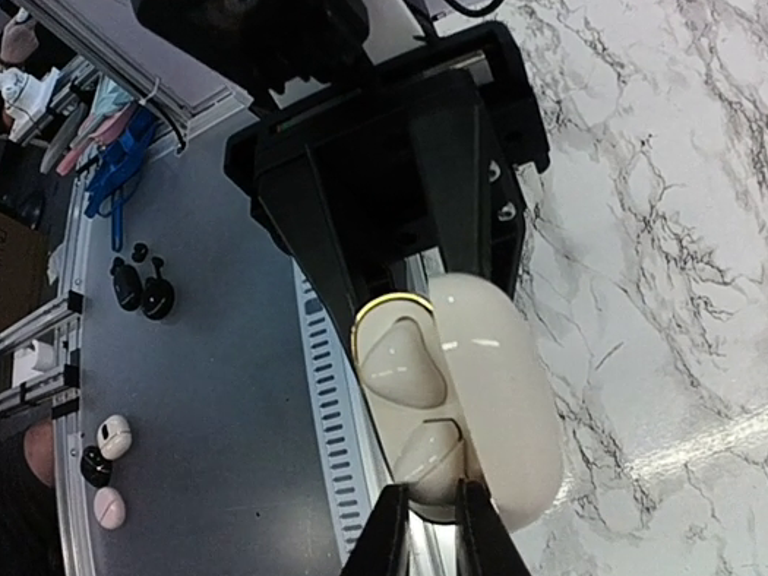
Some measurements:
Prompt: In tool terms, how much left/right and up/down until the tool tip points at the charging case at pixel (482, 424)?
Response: 0.8cm to the right and 2.5cm up.

